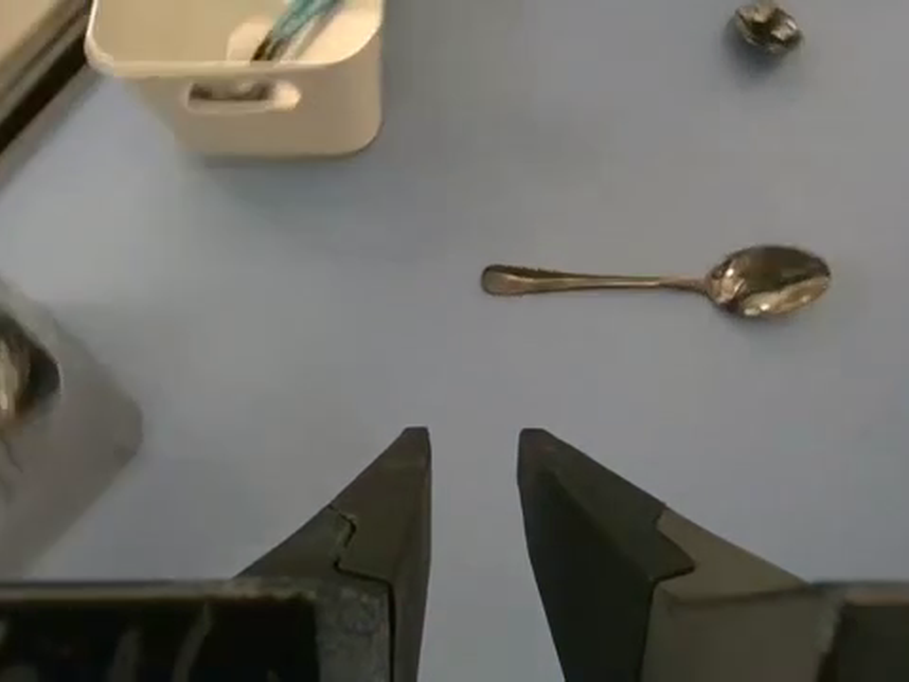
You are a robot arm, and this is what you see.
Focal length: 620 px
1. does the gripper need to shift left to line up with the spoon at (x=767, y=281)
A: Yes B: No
B
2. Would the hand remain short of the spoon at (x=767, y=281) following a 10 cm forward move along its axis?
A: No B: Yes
B
